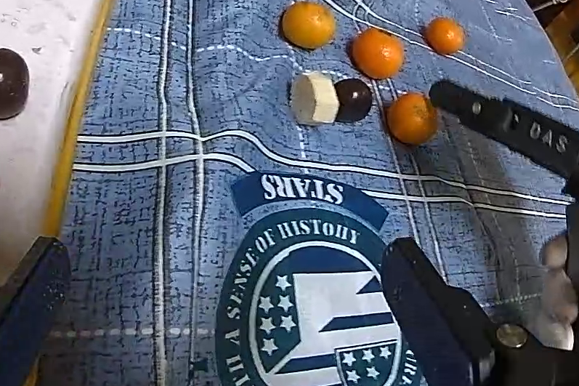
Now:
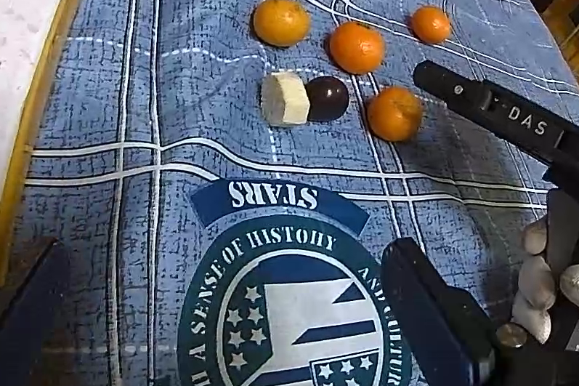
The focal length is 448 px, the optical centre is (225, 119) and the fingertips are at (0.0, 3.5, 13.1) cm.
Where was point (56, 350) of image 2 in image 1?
[96, 332]
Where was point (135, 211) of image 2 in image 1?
[180, 197]
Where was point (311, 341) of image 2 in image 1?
[336, 329]
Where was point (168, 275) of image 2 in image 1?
[209, 261]
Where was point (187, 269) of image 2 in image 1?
[226, 255]
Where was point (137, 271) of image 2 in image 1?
[183, 255]
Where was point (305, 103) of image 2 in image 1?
[334, 102]
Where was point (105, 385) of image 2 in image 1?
[150, 366]
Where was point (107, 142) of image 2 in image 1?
[149, 131]
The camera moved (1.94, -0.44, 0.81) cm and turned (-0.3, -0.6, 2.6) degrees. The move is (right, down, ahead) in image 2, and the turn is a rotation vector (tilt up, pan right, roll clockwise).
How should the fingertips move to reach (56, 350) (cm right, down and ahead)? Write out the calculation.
In image 1: (96, 332)
Lens distortion: too large to triangulate
Depth ≈ 13.2 cm
Right of the camera ≈ -5.9 cm
Down from the camera ≈ 8.0 cm
Offset = (right, down, depth) - fingertips = (-5.9, 8.0, 13.2) - (0.0, 3.5, 13.1) = (-5.9, 4.5, 0.1) cm
Between the fingers? no
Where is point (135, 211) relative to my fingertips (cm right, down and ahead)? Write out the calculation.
In image 1: (180, 197)
Lens distortion: small
With the camera's turn undone = (180, 197) rotated by (0.3, 0.6, -2.6) degrees = (188, 196)
Disparity in x = 188 - 135 = 53 px
Pixels from centre = 188 - 225 = -37 px
Depth = (focal length × move right - pixels from centre × move ahead) / disparity = (448 × 1.94 - (-37) × 0.81) / 53 = (869.12 - (-29.97)) / 53 = 899.09 / 53 = 17.0 cm
Right of the camera = (x - centre x) × depth / focal length = (135 - 225) × 17.0 / 448 = -3.4 cm
Down from the camera = (y - centre y) × depth / focal length = (211 - 119) × 17.0 / 448 = 3.5 cm
Offset = (right, down, depth) - fingertips = (-3.4, 3.5, 17.0) - (0.0, 3.5, 13.1) = (-3.4, 0.0, 3.9) cm
Between the fingers? no
